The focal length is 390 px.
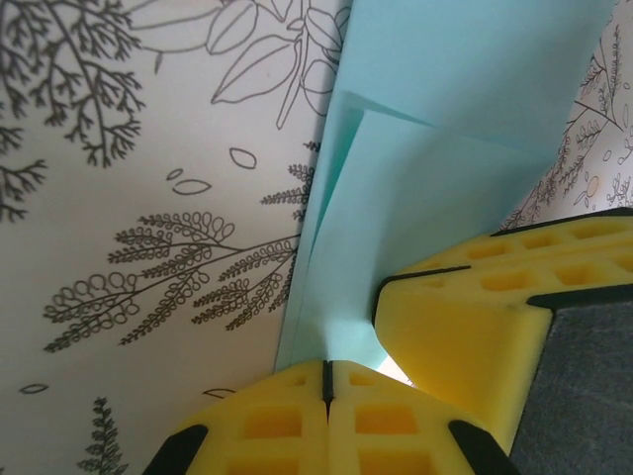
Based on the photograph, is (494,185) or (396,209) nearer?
(396,209)

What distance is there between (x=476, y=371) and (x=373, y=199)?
0.041 meters

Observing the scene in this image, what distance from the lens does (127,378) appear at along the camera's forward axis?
2.65 inches

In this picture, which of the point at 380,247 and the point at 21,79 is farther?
the point at 380,247

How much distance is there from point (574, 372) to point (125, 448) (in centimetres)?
8.1

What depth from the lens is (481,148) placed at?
0.345ft

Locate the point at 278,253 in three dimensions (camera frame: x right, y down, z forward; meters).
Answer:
(-0.008, 0.003, 0.078)

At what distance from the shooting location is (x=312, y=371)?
84mm

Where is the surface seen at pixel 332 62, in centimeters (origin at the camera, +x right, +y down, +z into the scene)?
(0.2, -3.3, 7.3)

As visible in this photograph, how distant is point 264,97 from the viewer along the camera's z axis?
0.219ft

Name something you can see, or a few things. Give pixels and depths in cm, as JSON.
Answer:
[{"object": "folded turquoise paper", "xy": [465, 89], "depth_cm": 9.5}]

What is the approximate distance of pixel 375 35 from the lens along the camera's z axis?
0.247 feet

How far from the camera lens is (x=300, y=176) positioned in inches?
2.97

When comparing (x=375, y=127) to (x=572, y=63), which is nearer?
(x=375, y=127)

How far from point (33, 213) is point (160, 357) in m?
0.032

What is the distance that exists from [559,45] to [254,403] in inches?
5.19

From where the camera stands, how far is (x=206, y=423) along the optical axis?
0.215 feet

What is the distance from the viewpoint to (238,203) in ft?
0.229
